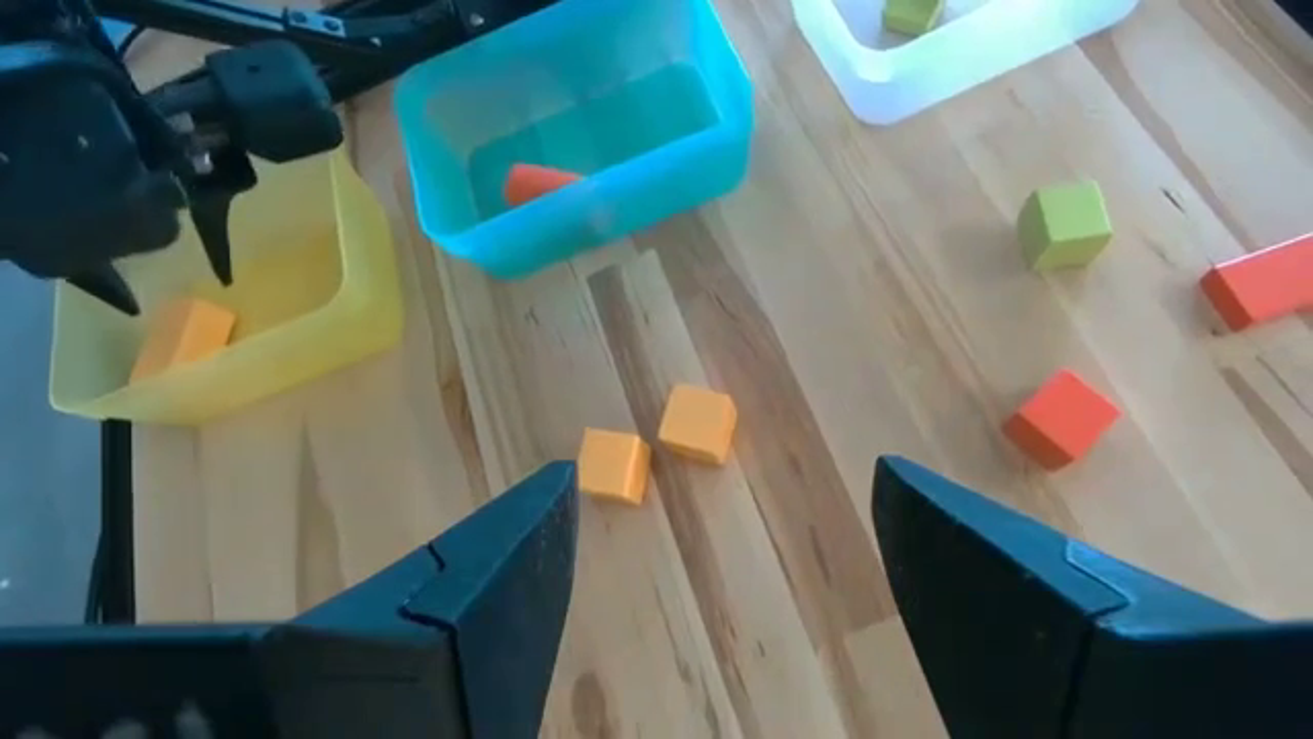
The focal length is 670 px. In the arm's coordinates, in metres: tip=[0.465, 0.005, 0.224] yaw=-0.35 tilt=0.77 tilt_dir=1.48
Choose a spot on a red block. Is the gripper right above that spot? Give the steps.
Red block: pixel (1256, 286)
Spot straight below the gripper: (805, 586)
Offset right in the picture: about 0.213 m
Offset up in the picture: about 0.127 m
Picture right, in the arm's axes = (cos(yaw), sin(yaw)) = (cos(-0.35), sin(-0.35)) = (0.939, -0.343)
Picture up, in the arm's axes = (-sin(yaw), cos(yaw)) = (0.343, 0.939)
Move = offset right * picture right + offset up * picture up = 0.213 * (0.939, -0.343) + 0.127 * (0.343, 0.939) = (0.244, 0.046) m
New position = tip + move = (0.465, 0.005) + (0.244, 0.046) = (0.709, 0.051) m
Length of the move = sqrt(0.244^2 + 0.046^2) = 0.248 m
Lined up (within 0.02 m)? 0.248 >= 0.02, so no
